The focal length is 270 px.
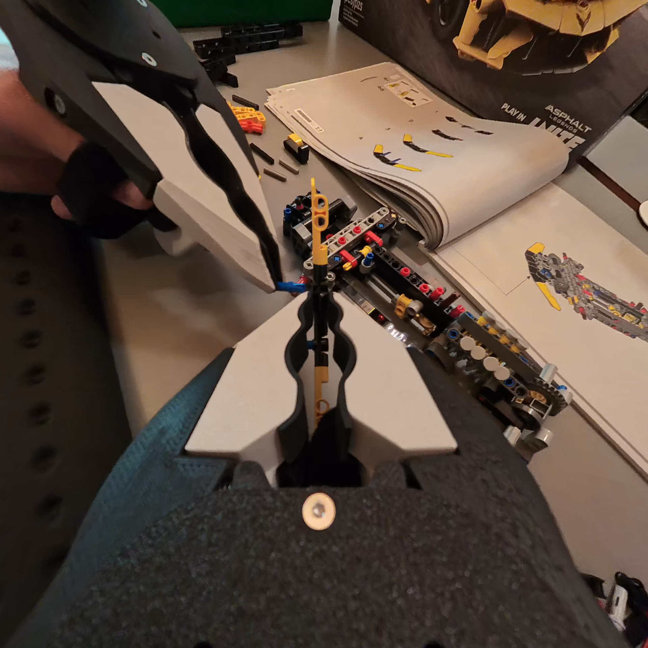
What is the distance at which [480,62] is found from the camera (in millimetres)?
306

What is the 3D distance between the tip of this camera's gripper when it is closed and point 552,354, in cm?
18.2

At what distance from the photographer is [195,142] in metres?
0.137

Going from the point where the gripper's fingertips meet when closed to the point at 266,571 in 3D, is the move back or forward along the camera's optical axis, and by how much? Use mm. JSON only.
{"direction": "back", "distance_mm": 110}

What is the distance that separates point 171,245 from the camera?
147mm

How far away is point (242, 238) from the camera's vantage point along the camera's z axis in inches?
4.98

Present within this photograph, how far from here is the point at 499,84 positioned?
305 mm

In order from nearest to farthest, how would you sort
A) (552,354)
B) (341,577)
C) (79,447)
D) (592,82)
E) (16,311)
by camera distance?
(341,577) < (79,447) < (16,311) < (552,354) < (592,82)

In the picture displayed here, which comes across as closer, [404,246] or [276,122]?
[404,246]

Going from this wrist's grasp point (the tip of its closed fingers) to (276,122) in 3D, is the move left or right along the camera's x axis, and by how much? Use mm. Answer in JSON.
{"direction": "left", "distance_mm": 49}

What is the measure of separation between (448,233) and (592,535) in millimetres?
208

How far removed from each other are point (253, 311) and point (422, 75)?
0.401 m

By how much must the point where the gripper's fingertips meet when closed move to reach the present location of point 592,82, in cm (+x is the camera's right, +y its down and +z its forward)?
(25.2, -21.1, 10.2)

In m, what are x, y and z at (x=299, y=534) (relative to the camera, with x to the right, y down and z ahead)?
(-0.004, 0.036, 0.047)

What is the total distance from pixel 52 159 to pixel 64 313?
82 mm

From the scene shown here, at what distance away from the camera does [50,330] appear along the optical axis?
5.89 inches

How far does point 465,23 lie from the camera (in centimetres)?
29.8

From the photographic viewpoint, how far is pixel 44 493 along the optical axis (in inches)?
4.69

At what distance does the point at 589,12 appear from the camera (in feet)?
0.772

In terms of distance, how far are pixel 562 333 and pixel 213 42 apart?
482 millimetres

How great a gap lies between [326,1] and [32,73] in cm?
47.4

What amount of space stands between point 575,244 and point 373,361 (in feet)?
0.943

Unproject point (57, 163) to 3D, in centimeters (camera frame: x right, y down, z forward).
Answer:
(-14.7, -8.8, 14.9)

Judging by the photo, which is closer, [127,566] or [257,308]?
[127,566]

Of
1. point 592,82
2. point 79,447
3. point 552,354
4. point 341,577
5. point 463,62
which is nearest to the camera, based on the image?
point 341,577

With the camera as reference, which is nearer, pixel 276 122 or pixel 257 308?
pixel 257 308

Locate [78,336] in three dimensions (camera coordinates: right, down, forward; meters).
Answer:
(-0.139, 0.007, 0.153)
